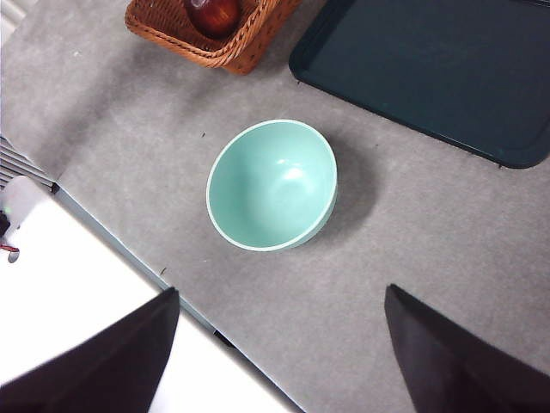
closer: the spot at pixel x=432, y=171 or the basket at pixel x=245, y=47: the spot at pixel x=432, y=171
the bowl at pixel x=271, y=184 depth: 15in
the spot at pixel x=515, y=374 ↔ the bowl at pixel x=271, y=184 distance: 13in
